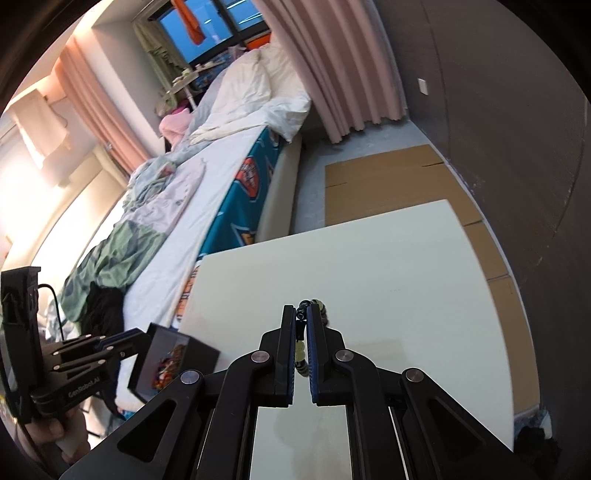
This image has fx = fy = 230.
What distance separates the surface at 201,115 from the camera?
roughly 1400 millimetres
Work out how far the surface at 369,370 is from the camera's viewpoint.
roughly 68 millimetres
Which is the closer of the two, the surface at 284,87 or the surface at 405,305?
the surface at 405,305
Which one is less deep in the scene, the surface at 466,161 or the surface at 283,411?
the surface at 283,411
